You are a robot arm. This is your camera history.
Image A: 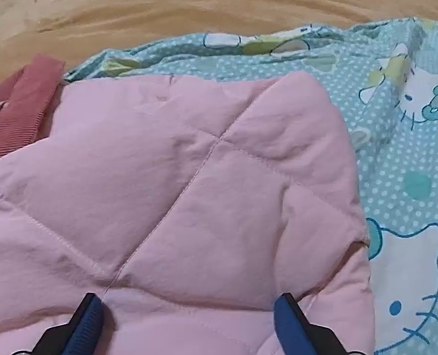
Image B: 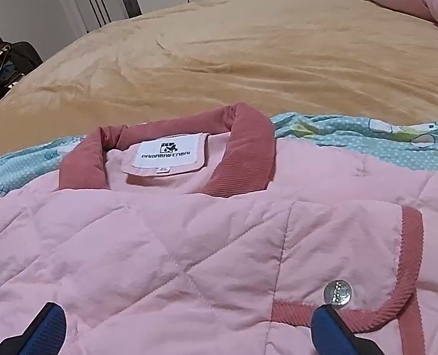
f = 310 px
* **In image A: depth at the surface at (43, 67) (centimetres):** 21.3
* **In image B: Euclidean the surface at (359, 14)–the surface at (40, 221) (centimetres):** 103.9
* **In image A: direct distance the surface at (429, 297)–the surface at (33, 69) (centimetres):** 30.9
